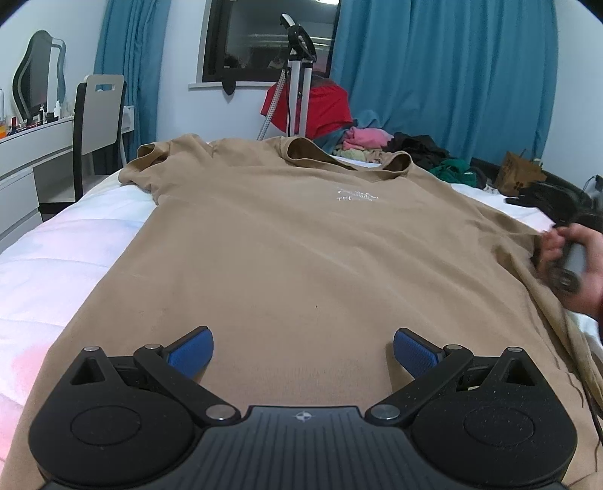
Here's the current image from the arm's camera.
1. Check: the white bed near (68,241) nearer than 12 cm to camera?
No
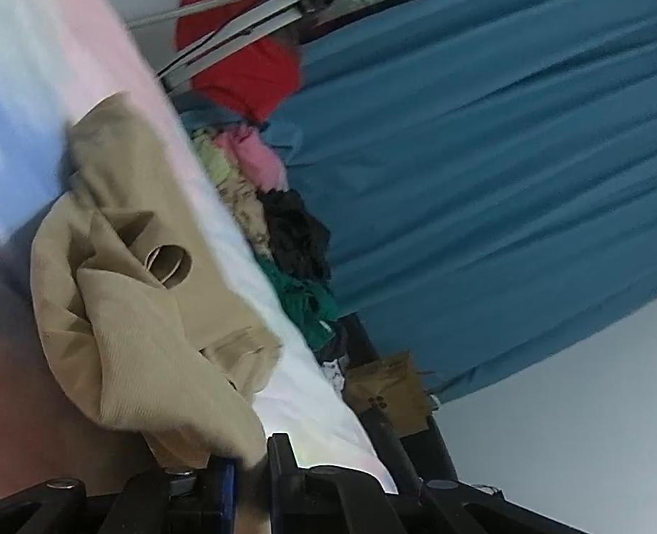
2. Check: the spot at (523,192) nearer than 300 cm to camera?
Yes
